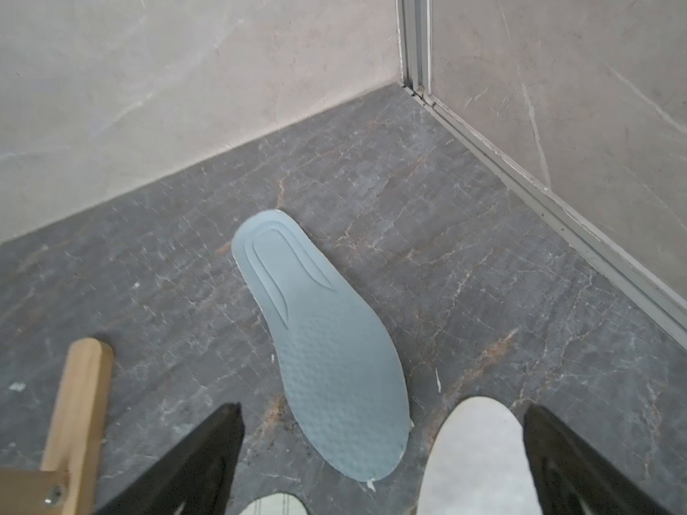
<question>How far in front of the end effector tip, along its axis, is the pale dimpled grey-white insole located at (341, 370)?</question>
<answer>To be level with the pale dimpled grey-white insole, the gripper must still advance 100mm.</answer>
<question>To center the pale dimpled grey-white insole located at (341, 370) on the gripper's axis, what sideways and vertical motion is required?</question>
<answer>Aligning the claw with the pale dimpled grey-white insole located at (341, 370) in gripper coordinates takes 35mm to the left and 89mm down.</answer>
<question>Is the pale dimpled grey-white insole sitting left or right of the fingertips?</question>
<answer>With respect to the fingers, the pale dimpled grey-white insole is located on the left.</answer>
